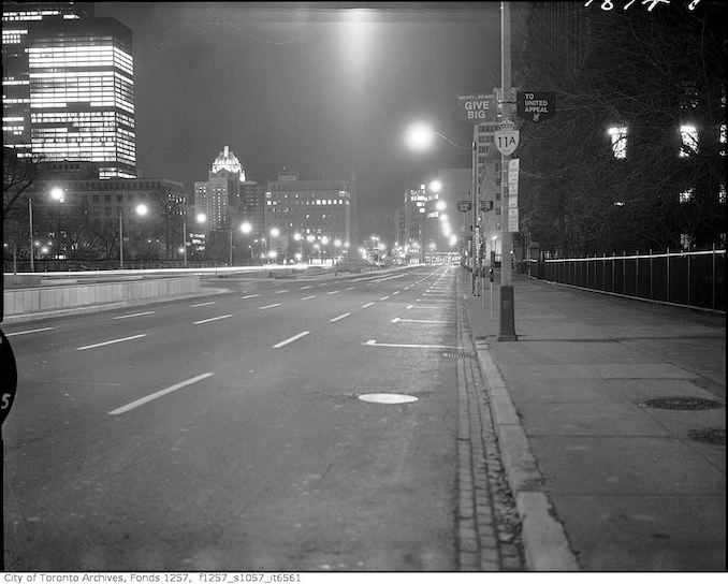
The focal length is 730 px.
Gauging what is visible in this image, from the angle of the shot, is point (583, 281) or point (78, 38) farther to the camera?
point (583, 281)

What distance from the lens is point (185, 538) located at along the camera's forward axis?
4785 millimetres

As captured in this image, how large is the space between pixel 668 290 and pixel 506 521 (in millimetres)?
21171

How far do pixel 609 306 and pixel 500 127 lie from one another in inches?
550

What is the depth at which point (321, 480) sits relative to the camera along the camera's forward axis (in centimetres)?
614

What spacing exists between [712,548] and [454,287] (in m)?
45.5

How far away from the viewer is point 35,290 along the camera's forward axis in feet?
81.9

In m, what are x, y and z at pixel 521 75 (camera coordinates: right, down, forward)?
(6.54, -8.99, 30.36)

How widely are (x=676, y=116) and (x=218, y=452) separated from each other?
19.5 meters

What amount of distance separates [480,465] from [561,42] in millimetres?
25476

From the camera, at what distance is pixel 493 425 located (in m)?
8.42

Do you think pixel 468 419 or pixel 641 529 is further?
pixel 468 419

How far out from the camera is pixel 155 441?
24.2 feet

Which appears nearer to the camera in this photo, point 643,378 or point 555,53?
point 643,378

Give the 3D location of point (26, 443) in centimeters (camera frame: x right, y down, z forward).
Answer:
(-334, 150, 723)

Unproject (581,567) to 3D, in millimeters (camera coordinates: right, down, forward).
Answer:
(1210, 1533, 4066)

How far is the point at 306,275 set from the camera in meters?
72.2

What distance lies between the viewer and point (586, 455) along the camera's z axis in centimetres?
634

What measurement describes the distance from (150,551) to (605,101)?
2102 cm

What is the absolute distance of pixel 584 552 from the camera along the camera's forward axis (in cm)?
424

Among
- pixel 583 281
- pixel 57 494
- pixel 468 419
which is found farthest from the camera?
pixel 583 281

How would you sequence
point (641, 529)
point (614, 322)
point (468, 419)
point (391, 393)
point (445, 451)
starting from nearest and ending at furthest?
point (641, 529), point (445, 451), point (468, 419), point (391, 393), point (614, 322)

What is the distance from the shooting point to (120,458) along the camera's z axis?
6.72 meters
